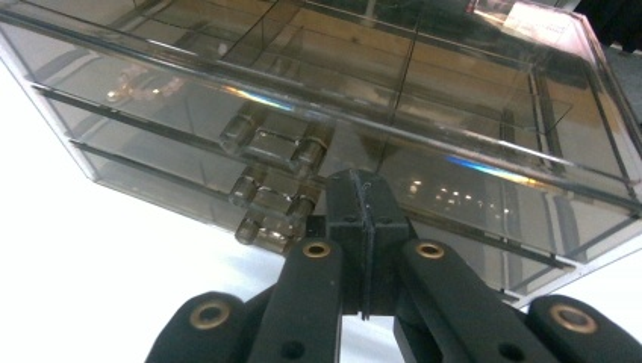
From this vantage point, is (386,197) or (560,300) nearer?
(560,300)

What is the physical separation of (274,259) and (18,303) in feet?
0.385

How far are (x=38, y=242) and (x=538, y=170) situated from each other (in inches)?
8.71

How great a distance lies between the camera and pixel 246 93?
0.104 meters

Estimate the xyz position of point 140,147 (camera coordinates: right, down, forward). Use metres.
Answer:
(-0.082, -0.015, 0.148)

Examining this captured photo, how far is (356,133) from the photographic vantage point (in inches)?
4.03

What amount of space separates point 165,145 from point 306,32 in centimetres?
12.3

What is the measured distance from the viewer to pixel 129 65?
0.113m

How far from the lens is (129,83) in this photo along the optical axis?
120 mm

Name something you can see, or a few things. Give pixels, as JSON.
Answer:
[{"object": "box", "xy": [423, 97]}]

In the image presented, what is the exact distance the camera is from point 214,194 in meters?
0.158

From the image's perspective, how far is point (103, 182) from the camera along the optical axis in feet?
0.609

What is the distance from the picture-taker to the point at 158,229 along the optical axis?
0.587 ft

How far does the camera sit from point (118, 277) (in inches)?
6.35

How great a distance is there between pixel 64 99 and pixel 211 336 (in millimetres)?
139

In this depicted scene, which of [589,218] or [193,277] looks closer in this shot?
[589,218]

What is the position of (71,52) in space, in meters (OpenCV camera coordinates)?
(-0.088, -0.046, 0.116)
